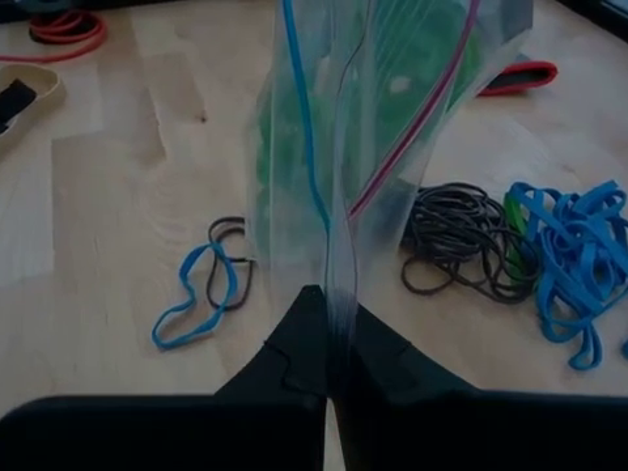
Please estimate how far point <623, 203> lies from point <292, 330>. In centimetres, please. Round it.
roughly 32 centimetres
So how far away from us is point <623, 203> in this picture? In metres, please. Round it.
roughly 0.31 metres
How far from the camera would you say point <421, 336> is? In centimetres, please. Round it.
roughly 25 centimetres
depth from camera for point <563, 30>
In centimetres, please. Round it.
roughly 51 centimetres
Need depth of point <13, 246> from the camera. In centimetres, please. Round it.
roughly 26 centimetres
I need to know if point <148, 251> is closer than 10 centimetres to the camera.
nope
